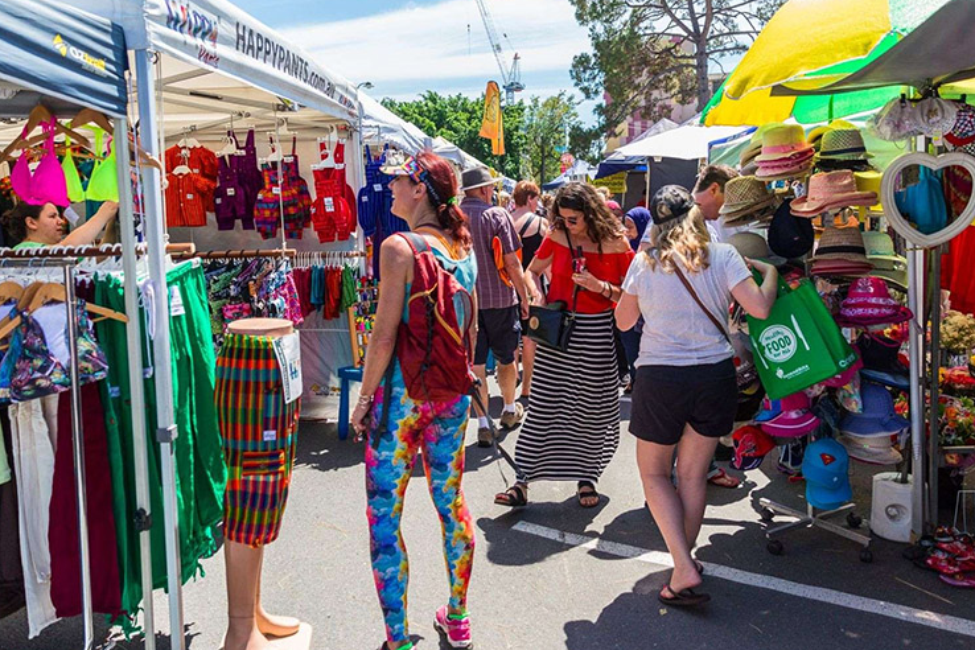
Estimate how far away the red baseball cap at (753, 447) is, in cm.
398.0
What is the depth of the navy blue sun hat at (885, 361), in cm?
388.3
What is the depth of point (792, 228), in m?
3.887
